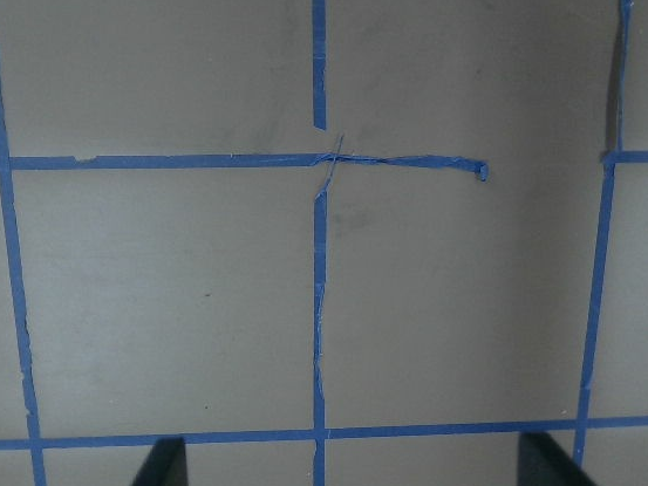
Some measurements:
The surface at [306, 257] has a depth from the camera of 44.6 cm.
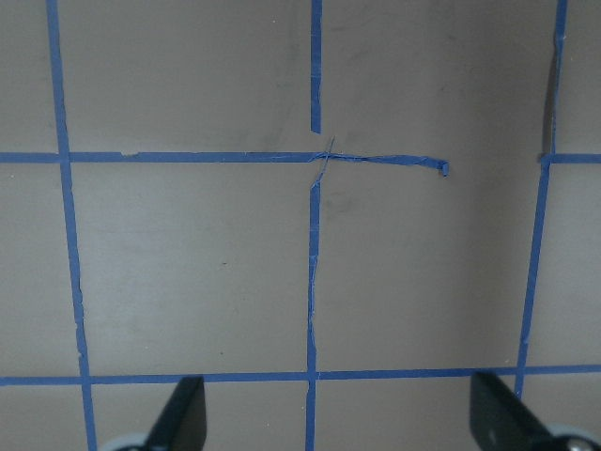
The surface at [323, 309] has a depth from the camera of 46.8 cm.
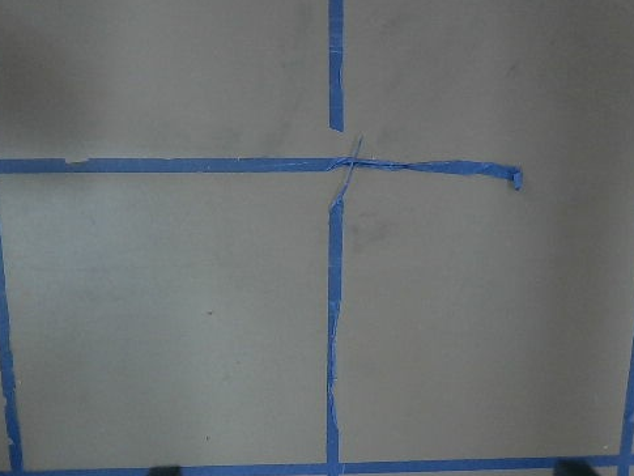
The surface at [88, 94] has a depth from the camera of 41.8 cm.
